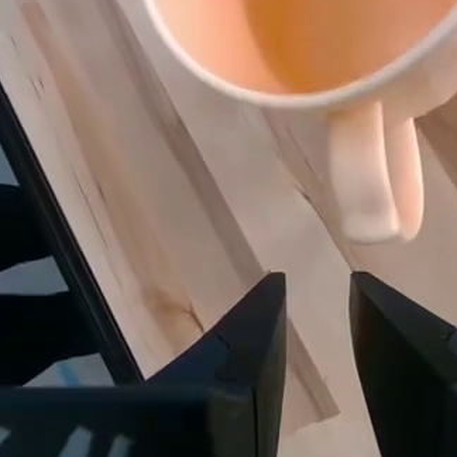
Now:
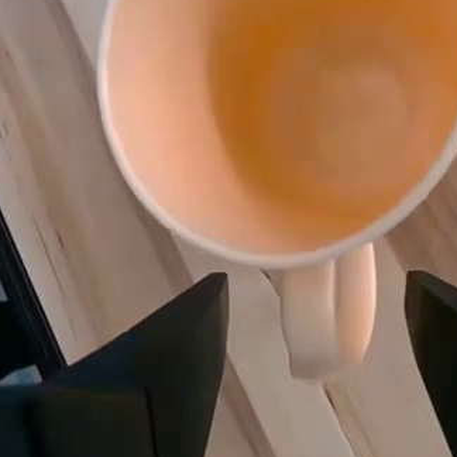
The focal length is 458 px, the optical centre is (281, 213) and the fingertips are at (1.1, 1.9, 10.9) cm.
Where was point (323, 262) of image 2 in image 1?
[368, 96]
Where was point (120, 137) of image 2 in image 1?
[163, 19]
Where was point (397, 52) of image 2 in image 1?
out of view
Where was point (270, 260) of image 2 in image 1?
[311, 97]
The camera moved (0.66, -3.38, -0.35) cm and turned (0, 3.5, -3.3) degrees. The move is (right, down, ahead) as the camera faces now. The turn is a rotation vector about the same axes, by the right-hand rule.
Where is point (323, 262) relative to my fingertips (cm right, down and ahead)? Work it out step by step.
In image 1: (368, 96)
Lens distortion: small
Without the rotation = (368, 96) rotated by (0, -3.5, 3.3) degrees = (346, 102)
Shift in y = 102 - 262 = -160 px
Pixels from centre = 102 - 213 = -111 px
Depth = (focal length × move down - pixels from centre × move ahead) / shift = (458 × (-3.38) - (-111) × (-0.35)) / (-160) = (-1548.04 - 38.85) / (-160) = -1586.89 / (-160) = 9.9 cm
Right of the camera = (x - centre x) × depth / focal length = (323 - 281) × 9.9 / 458 = 0.9 cm
Down from the camera = (y - centre y) × depth / focal length = (262 - 213) × 9.9 / 458 = 1.1 cm
Offset = (right, down, depth) - fingertips = (0.9, 1.1, 9.9) - (1.1, 1.9, 10.9) = (-0.2, -0.8, -1.0) cm
If I closed now, would that point be between the fingertips? maybe
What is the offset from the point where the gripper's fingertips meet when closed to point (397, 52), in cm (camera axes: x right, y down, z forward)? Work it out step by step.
In image 1: out of view, so can't triangulate
Depth by eye ≈ 16.4 cm
Right of the camera = (x - centre x) × depth / focal length = (397 - 281) × 16.4 / 458 = 4.2 cm
Down from the camera = (y - centre y) × depth / focal length = (52 - 213) × 16.4 / 458 = -5.8 cm
Offset = (right, down, depth) - fingertips = (4.2, -5.8, 16.4) - (1.1, 1.9, 10.9) = (3.1, -7.7, 5.5) cm
If I closed now, would that point be between the fingertips? no
